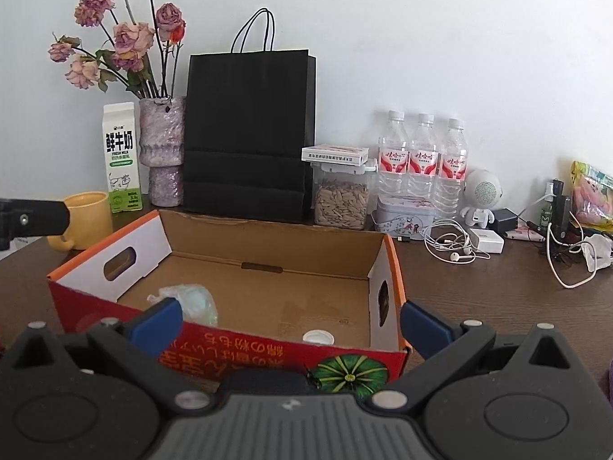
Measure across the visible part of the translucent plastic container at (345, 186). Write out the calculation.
Physical size ≈ 10.0 cm
Edges: (315, 193), (369, 194)
Size in the image = sqrt((369 - 315)^2 + (194 - 193)^2) = 54 px
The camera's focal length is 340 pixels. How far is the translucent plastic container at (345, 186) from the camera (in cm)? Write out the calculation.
Distance = focal length * physical size / size in the image = 340 * 10.0 / 54 = 63.0 cm
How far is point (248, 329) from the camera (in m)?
0.338
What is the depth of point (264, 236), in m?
0.447
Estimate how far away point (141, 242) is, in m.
0.420
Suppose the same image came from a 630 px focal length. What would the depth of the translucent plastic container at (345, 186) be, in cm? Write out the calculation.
Distance = focal length * physical size / size in the image = 630 * 10.0 / 54 = 116.7 cm
